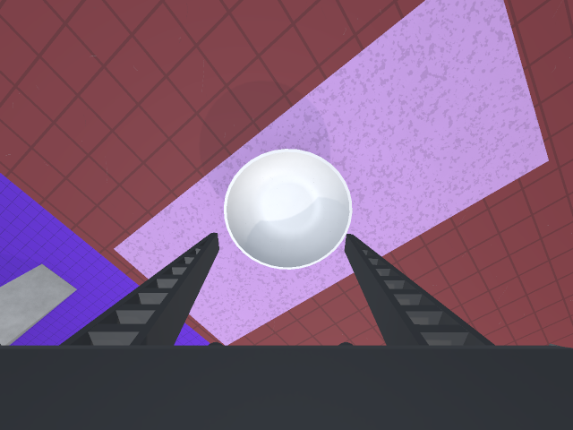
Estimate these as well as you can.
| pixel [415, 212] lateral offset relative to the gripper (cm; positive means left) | -17 |
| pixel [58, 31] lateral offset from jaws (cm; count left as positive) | +21 |
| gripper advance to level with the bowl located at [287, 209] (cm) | 12 |
